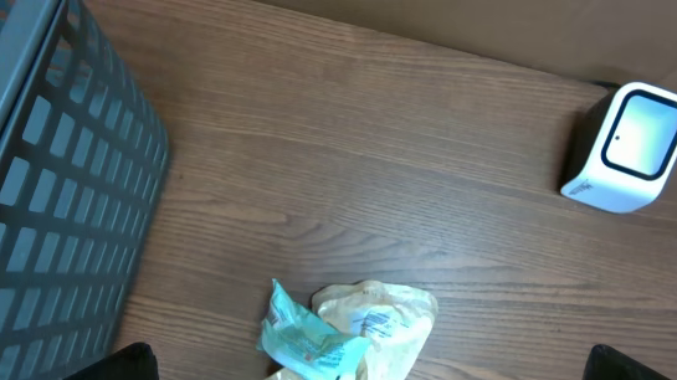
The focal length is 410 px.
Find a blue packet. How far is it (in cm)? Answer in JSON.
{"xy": [322, 353], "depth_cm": 37.1}
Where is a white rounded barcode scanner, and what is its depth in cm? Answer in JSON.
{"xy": [631, 132], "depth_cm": 42.4}
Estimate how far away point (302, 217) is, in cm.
46.2
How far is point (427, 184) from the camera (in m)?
0.478
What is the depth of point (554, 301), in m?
0.468
